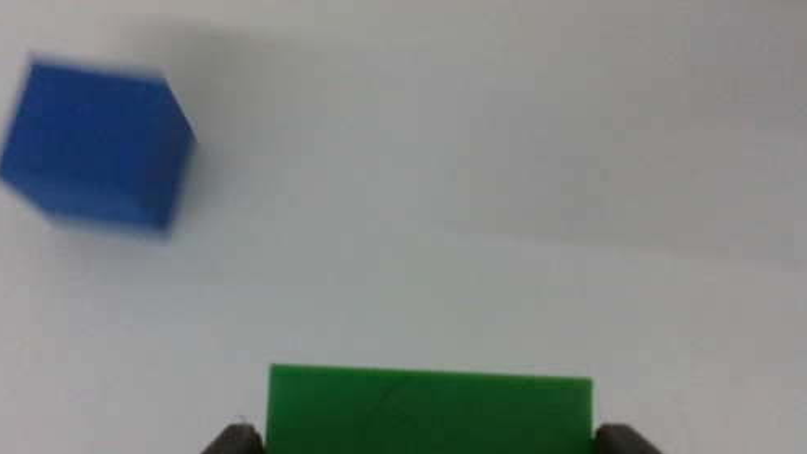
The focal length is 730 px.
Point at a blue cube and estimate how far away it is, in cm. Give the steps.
Location: (96, 148)
Endpoints: (8, 133), (186, 158)
Span in the image = sqrt((186 - 8)^2 + (158 - 133)^2) = 180 px
True span ≈ 6.7 cm
Distance from the camera = focal length * true span / span in the image = 730 * 6.7 / 180 = 27.2 cm
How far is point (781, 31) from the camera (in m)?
0.338
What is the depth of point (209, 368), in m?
0.287
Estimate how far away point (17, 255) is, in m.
0.297
